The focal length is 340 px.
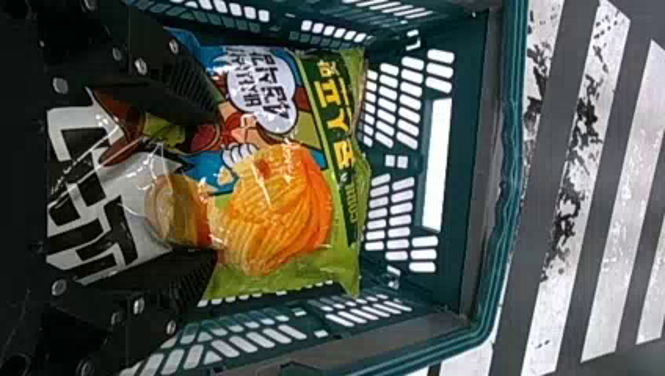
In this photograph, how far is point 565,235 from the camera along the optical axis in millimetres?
2034

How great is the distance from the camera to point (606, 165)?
216.6cm

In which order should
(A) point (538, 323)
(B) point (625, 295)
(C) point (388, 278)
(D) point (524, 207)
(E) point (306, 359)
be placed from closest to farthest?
(E) point (306, 359) → (C) point (388, 278) → (D) point (524, 207) → (A) point (538, 323) → (B) point (625, 295)

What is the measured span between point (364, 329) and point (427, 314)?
0.145ft

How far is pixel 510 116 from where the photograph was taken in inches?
7.12

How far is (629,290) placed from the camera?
2.618 metres

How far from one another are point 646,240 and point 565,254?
1204 mm

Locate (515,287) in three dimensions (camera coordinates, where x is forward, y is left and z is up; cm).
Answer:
(185.1, -99.9, -55.5)

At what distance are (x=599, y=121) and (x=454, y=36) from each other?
95.26 inches

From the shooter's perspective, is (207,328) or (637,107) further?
(637,107)

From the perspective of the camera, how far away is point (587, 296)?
2.288 metres

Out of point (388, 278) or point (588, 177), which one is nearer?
point (388, 278)

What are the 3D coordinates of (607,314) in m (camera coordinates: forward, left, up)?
(2.484, -2.028, -0.945)

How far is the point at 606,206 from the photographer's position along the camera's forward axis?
2.242m

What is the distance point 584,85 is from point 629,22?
0.593 meters

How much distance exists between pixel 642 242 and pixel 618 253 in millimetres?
387

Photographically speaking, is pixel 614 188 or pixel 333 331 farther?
pixel 614 188

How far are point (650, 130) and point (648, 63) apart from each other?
0.481 m

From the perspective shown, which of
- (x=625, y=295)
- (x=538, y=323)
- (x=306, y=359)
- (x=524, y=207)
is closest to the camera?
(x=306, y=359)

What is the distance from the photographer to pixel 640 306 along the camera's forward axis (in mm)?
2768

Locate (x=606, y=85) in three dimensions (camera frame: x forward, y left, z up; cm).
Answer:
(202.5, -164.4, 60.9)

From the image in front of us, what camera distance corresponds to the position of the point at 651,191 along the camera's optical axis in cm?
257.2

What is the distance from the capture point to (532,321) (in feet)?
6.519
